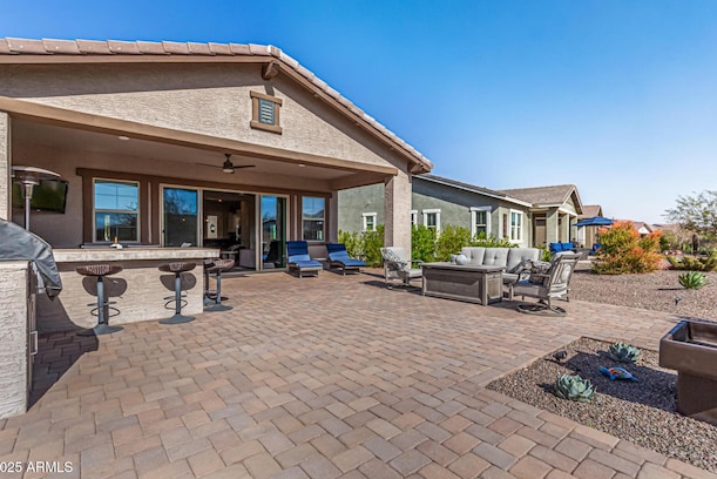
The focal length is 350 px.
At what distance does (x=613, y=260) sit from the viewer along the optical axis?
10.4 meters

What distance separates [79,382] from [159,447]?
1.60 m

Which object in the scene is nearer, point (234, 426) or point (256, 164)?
point (234, 426)

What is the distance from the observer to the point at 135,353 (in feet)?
12.6

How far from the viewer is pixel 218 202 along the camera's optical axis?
14754 millimetres

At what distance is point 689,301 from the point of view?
265 inches

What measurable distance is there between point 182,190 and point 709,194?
26687 mm

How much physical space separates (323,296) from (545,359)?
15.0 feet

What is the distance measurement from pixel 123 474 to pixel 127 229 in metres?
8.90

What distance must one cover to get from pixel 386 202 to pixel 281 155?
11.4ft

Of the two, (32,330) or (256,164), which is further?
(256,164)

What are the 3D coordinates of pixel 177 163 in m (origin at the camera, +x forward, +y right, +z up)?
(9.84, -5.08, 2.13)

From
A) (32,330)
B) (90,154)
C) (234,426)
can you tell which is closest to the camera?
(234,426)

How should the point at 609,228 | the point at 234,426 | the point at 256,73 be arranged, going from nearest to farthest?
the point at 234,426 → the point at 256,73 → the point at 609,228

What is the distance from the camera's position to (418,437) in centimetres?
220

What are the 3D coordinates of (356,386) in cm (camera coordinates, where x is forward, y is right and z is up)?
(296, -2, -126)

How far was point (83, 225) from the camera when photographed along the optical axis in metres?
8.44

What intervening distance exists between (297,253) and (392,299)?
4.76m

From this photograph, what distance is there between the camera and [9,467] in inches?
76.5

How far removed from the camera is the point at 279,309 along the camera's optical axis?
19.7 feet

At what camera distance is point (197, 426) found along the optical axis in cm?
235

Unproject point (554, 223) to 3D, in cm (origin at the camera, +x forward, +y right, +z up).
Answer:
(2002, 1147, 93)
